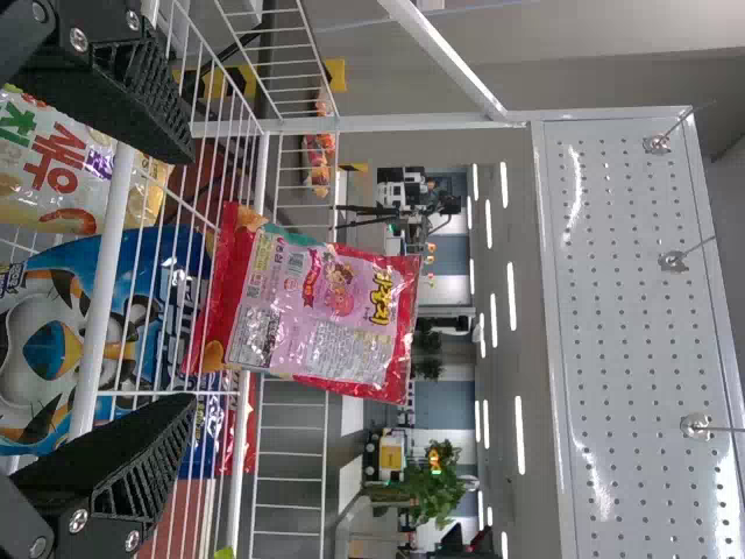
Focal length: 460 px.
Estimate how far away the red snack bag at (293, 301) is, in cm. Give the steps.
True size: about 22.0 cm
Endpoints: (214, 288), (415, 322)
Size in pixels = sqrt((415 - 214)^2 + (322 - 288)^2) = 204 px
Distance = focal length * true size / size in pixels = 460 * 22.0 / 204 = 49.6 cm
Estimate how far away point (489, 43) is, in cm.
187.0
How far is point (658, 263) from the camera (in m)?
0.493
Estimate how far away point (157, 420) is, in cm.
14.2
